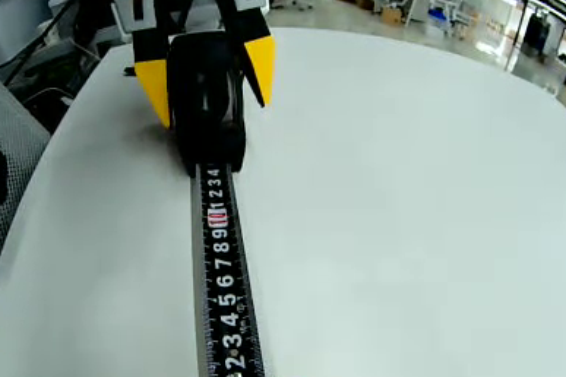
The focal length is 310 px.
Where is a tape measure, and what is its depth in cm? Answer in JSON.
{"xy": [231, 339], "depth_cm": 12.9}
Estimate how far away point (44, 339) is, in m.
0.138
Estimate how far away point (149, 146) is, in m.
0.228
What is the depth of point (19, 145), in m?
0.237
